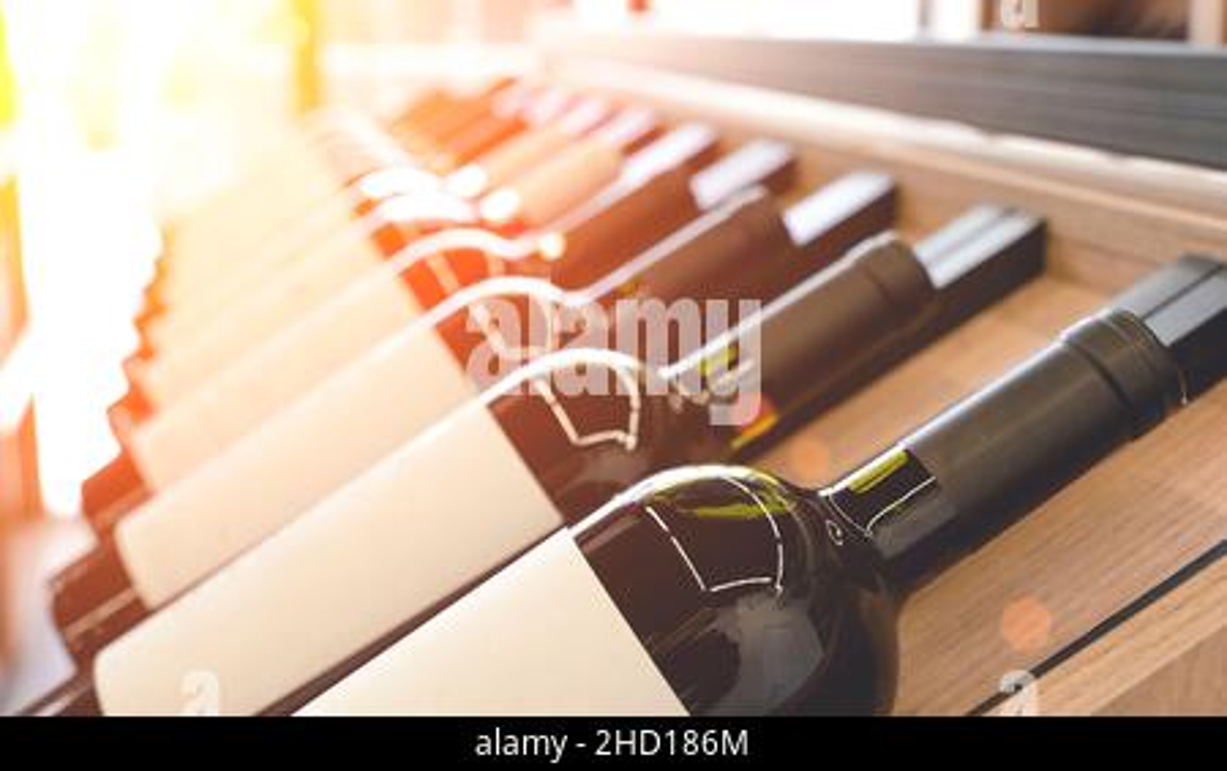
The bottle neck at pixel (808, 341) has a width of 1.1 inches.
